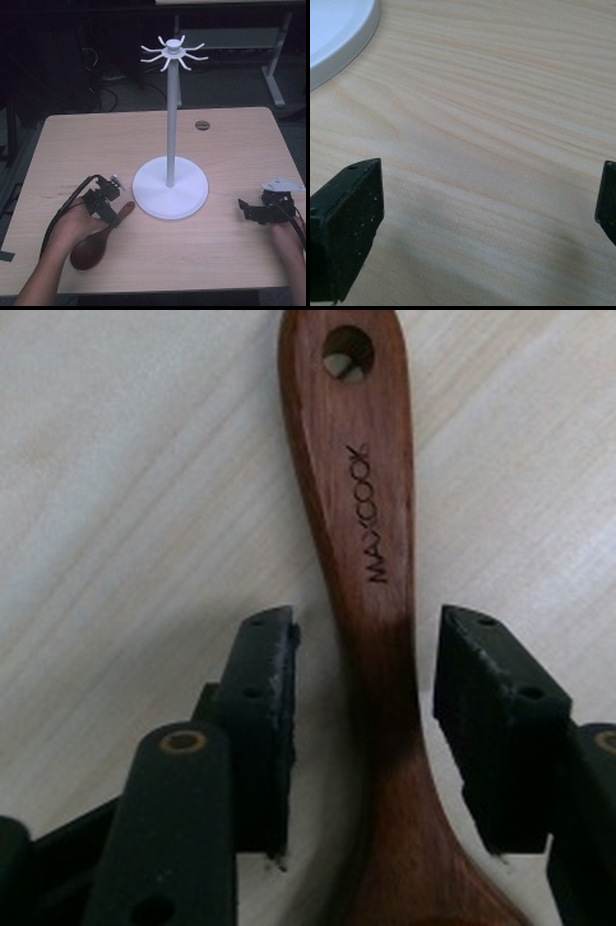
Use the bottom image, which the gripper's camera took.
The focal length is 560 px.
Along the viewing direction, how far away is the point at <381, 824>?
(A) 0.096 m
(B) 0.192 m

(A) 0.096 m

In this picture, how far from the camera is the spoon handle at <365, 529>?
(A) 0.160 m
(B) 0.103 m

(B) 0.103 m

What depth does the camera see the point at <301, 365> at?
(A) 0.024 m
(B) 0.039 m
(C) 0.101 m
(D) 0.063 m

(C) 0.101 m

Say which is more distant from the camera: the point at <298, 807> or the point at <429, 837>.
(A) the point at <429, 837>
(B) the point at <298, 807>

(B) the point at <298, 807>

